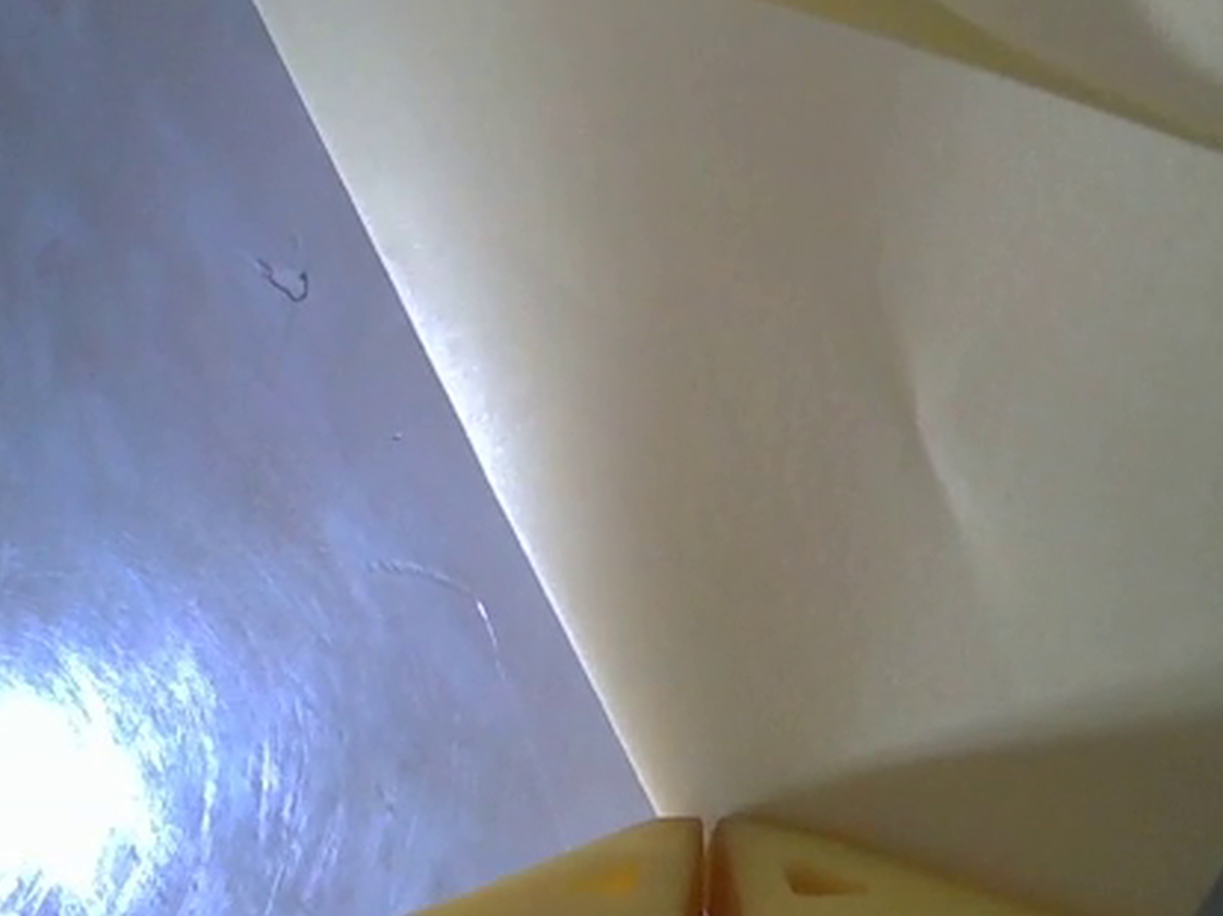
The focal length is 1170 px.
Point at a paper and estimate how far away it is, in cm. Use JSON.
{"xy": [926, 409], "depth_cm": 7.6}
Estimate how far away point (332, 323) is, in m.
0.11
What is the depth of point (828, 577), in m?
0.08
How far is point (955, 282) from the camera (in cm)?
7.4
